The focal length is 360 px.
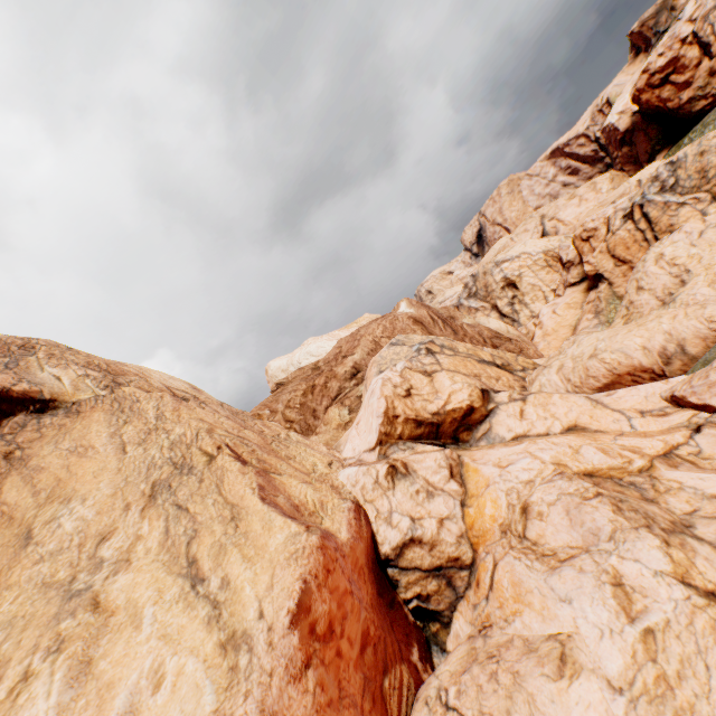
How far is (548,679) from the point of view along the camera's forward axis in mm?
6617

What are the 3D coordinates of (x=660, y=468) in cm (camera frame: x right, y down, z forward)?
(763, 278, 903)

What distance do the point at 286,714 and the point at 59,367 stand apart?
1440cm

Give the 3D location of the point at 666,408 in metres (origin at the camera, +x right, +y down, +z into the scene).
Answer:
(9.65, 1.59, 11.21)

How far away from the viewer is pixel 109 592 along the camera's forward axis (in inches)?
266

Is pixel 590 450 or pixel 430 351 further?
pixel 430 351

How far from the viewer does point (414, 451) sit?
1303cm

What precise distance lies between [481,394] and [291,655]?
35.4 ft

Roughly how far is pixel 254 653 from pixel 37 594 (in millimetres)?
4525

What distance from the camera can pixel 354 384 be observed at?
2161 centimetres

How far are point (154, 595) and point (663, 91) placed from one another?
268 feet

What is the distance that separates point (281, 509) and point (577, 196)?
224 ft

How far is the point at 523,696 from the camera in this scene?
6664 mm

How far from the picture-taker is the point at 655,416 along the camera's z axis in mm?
11227

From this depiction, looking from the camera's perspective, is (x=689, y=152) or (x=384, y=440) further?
(x=689, y=152)

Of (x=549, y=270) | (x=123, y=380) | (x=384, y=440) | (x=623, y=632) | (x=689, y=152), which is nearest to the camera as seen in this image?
(x=623, y=632)

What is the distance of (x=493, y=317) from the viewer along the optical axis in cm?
4897

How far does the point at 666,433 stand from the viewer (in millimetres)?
9953

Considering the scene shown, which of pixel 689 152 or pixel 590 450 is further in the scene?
pixel 689 152

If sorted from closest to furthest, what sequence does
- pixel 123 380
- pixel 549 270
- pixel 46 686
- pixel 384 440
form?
pixel 46 686 < pixel 384 440 < pixel 123 380 < pixel 549 270

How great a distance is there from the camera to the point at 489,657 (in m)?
7.92

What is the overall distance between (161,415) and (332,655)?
8.75 meters

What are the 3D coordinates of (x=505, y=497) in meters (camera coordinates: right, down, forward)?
(4.08, 3.86, 9.92)
